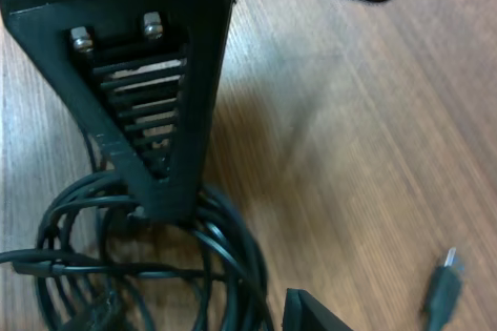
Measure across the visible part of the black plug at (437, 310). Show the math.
Real size: about 1.4 cm
Endpoints: (424, 306), (451, 314)
Size in the image = sqrt((451 - 424)^2 + (314 - 306)^2) = 28 px
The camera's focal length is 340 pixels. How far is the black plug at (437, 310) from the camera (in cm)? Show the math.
Depth = focal length * real size / size in the image = 340 * 1.4 / 28 = 17.0 cm
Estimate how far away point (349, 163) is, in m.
0.202
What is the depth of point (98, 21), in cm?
9.5
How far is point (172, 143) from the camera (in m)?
0.111
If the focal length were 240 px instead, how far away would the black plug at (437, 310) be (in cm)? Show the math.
Depth = focal length * real size / size in the image = 240 * 1.4 / 28 = 12.0 cm
